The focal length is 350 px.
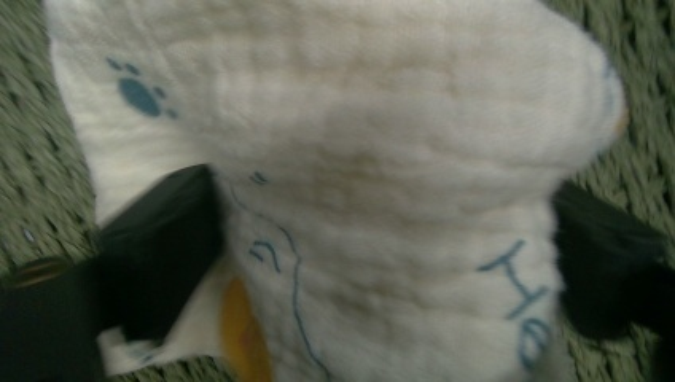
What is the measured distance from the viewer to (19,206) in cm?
10.6

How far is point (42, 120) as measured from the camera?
10.2 centimetres

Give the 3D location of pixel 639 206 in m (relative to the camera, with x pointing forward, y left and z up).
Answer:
(0.109, -0.096, -0.005)

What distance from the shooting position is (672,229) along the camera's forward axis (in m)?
0.112

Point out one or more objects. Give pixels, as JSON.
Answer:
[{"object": "white cloth", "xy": [382, 120]}]

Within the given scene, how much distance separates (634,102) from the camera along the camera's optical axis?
106mm

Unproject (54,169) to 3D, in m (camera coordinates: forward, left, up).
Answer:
(0.104, 0.086, 0.007)

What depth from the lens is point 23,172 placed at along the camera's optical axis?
0.341 ft

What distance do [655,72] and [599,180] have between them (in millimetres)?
40

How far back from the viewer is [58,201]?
10.6 centimetres

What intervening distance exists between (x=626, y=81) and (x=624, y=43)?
0.011 m

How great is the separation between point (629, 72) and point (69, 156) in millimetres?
172

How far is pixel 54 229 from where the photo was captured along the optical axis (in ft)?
0.353

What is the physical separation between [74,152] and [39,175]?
0.045ft

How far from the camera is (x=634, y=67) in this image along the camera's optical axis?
104mm
